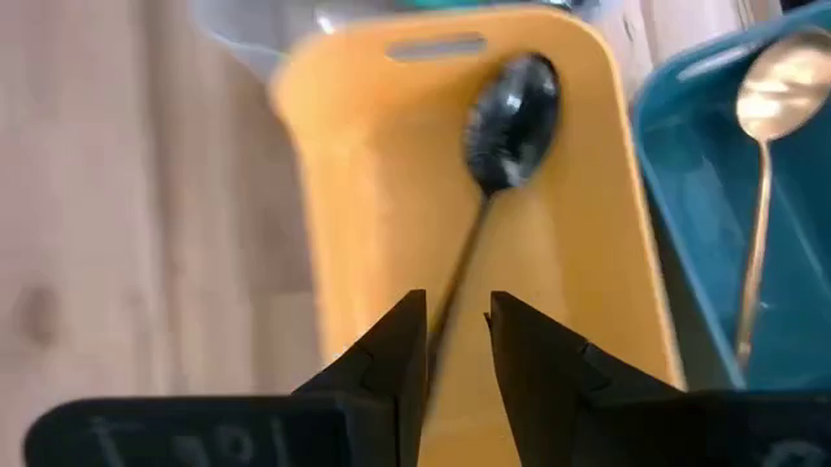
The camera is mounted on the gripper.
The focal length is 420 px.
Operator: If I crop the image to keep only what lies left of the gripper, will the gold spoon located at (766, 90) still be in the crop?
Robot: No.
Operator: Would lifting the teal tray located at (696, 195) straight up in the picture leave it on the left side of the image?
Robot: No.
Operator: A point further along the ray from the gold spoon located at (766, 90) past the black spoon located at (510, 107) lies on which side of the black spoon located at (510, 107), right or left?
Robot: Left.
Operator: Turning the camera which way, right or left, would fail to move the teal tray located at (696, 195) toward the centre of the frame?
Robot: Left.
